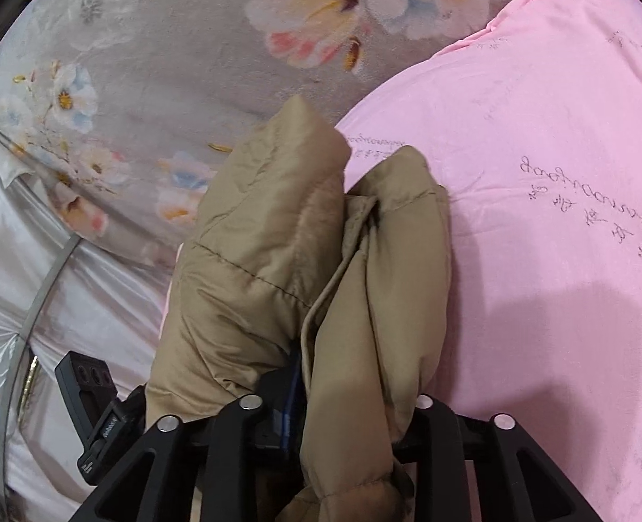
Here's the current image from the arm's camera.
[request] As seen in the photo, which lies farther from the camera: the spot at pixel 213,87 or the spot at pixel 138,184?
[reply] Of the spot at pixel 213,87 and the spot at pixel 138,184, the one sitting further away is the spot at pixel 138,184.
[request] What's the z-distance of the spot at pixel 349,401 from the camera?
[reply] The estimated depth of the spot at pixel 349,401 from the camera is 6.7cm.
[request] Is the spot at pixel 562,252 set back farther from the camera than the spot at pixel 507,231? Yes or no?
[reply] No.
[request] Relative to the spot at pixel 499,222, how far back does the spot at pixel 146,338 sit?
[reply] The distance from the camera to the spot at pixel 146,338 minus the distance to the spot at pixel 499,222 comes out to 48.3cm.
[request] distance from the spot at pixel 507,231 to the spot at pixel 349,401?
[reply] The actual distance between the spot at pixel 507,231 and the spot at pixel 349,401 is close to 12.5cm.
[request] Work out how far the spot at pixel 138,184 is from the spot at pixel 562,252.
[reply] The straight-line distance between the spot at pixel 138,184 and the spot at pixel 562,252 is 71.9cm.
